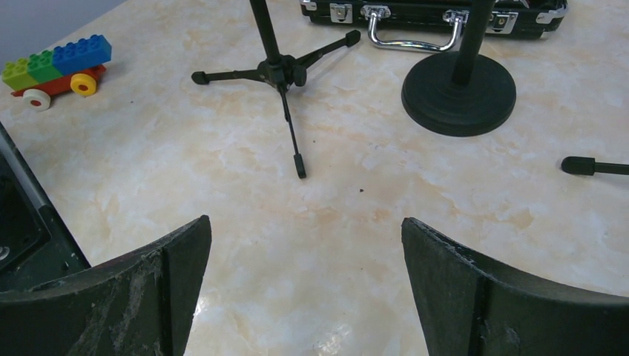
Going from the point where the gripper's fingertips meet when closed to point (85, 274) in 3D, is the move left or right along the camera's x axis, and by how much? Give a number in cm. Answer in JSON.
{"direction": "left", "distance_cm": 5.8}

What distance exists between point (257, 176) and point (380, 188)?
0.394 feet

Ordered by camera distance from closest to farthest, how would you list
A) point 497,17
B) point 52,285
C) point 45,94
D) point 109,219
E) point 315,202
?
1. point 52,285
2. point 315,202
3. point 109,219
4. point 497,17
5. point 45,94

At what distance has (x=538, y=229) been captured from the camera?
0.252 metres

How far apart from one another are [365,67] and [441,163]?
0.507ft

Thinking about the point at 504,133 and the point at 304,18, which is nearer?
the point at 504,133

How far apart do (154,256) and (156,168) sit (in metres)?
0.277

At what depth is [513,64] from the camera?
0.347m

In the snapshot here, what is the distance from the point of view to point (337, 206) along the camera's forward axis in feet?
0.948

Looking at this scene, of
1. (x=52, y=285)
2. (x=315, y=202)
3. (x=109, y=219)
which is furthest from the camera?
(x=109, y=219)

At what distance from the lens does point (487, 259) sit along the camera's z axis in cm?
9.7

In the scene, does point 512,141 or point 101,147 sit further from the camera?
point 101,147

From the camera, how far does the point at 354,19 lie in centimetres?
39.9

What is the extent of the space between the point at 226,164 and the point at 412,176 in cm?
18.5

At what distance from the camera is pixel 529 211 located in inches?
10.26

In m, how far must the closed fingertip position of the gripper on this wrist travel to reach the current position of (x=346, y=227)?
0.133

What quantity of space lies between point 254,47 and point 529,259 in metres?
0.389

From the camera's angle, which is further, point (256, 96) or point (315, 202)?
point (256, 96)

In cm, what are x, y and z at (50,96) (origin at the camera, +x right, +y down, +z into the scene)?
(-35.7, -11.4, 42.7)

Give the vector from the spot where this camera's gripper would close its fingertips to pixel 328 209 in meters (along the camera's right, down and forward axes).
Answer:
(0.017, 0.006, 0.139)

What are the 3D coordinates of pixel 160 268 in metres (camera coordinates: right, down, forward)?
(-0.048, 0.027, 0.099)

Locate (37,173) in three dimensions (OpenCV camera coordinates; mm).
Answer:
(-321, -8, 366)

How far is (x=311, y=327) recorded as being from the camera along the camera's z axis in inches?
9.44

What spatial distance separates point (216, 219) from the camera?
300 mm

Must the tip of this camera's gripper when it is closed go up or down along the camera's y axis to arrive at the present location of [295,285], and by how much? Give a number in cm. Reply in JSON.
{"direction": "down", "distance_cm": 6.4}

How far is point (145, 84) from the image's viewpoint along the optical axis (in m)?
0.423

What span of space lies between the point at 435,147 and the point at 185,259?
25.6cm
